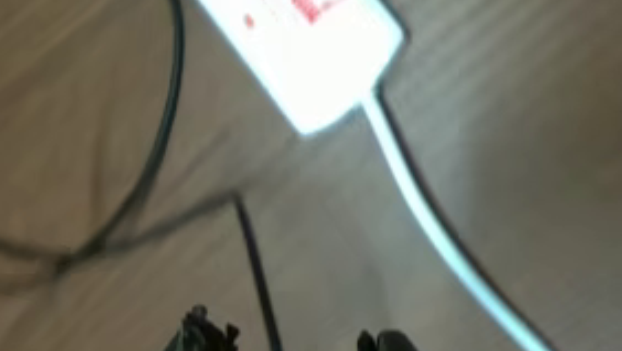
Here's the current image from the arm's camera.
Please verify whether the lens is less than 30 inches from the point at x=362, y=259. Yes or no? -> yes
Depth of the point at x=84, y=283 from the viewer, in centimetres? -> about 39.7 centimetres
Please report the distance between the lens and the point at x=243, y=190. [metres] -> about 0.367 metres
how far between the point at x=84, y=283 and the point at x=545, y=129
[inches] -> about 10.0 inches
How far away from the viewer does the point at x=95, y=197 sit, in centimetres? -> about 38.8 centimetres
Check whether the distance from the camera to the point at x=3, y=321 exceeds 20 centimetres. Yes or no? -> yes
